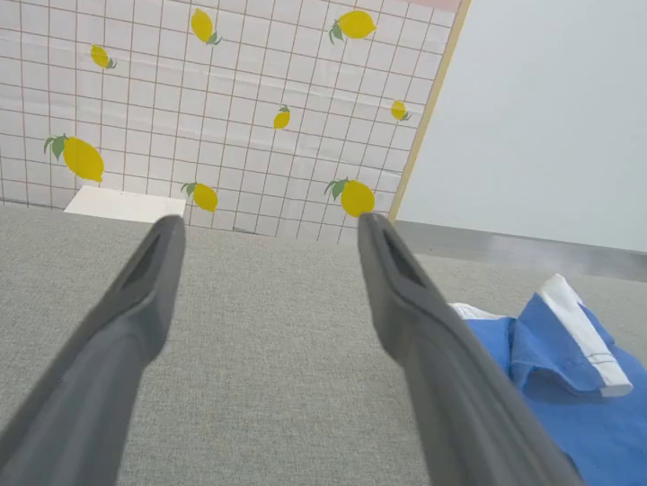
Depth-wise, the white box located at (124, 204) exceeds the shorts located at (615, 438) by 56.0 centimetres.
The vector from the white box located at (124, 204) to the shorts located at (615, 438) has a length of 81.2 centimetres.
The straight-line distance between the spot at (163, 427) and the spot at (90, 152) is 75.2 centimetres.
